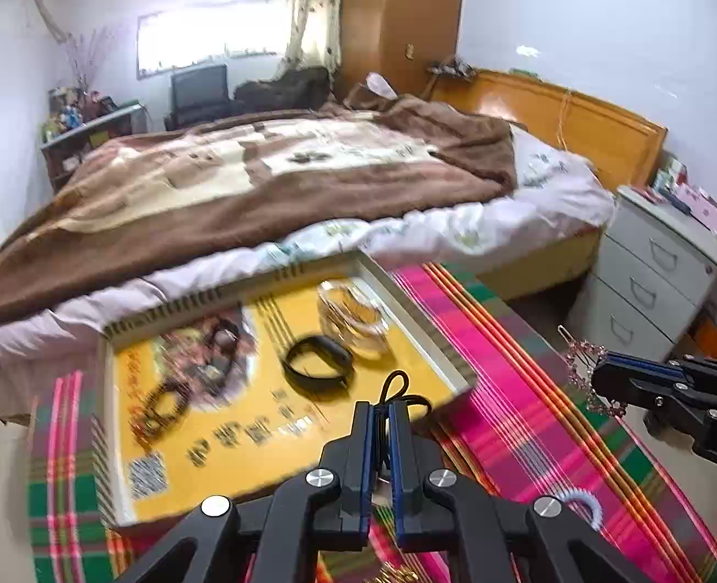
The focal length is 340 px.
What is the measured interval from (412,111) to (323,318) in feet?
4.837

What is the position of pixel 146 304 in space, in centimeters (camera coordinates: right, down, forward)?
(-34.2, 1.3, 47.0)

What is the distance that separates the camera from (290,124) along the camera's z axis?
148.2 cm

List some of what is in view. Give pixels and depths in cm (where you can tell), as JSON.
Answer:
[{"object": "black band", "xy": [319, 365]}, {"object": "yellow tray", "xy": [255, 433], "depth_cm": 25.1}, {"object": "clear chain bracelet", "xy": [354, 318]}, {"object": "big bed", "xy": [277, 180], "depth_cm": 80.5}, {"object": "bright plaid cloth", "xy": [525, 422], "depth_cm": 26.5}]

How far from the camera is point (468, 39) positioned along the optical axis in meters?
1.619

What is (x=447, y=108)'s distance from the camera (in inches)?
56.46

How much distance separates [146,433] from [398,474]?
0.857 ft

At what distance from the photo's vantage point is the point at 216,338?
1.061 feet

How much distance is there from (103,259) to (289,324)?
0.467 meters

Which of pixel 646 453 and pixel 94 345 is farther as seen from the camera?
pixel 94 345

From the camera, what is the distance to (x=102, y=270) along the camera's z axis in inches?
19.06

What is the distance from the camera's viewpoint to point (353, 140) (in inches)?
47.73

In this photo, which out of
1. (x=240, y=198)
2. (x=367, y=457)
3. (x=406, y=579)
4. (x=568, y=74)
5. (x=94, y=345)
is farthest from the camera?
(x=568, y=74)

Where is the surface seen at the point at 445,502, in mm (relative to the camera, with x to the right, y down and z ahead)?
(20, 50, 67)

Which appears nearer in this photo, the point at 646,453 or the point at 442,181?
the point at 646,453

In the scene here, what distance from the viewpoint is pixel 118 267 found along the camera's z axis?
1.615ft

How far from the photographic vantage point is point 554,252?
823 mm

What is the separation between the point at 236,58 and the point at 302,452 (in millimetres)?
2715
